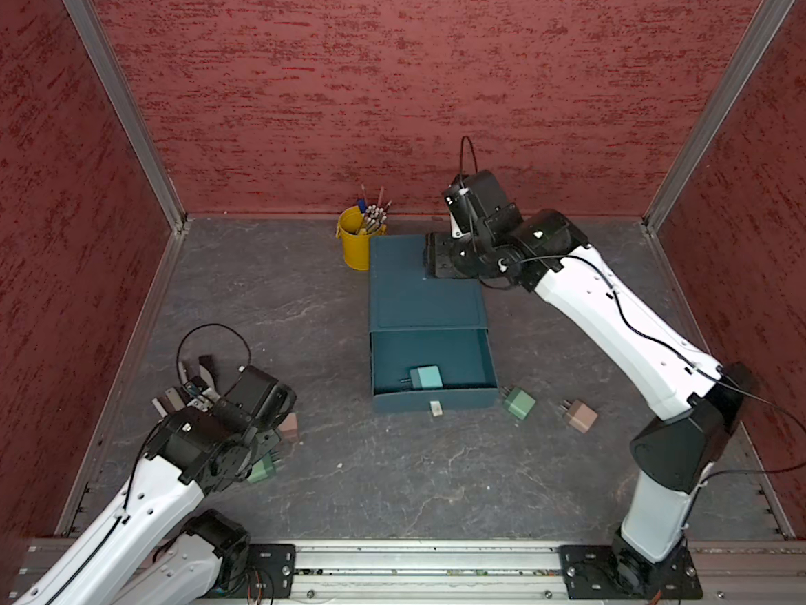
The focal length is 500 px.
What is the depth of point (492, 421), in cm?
91.1
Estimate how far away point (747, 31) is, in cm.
90.7
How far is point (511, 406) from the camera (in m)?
0.911
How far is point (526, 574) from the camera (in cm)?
76.8
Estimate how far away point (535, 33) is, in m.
0.909
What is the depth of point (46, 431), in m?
0.808
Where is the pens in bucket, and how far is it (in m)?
(376, 216), 1.004 m
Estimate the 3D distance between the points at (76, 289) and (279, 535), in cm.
54.5
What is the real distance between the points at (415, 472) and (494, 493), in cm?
13.6
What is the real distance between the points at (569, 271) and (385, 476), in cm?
52.8
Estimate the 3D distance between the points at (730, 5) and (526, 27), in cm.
35.9
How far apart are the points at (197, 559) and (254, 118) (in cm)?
80.6
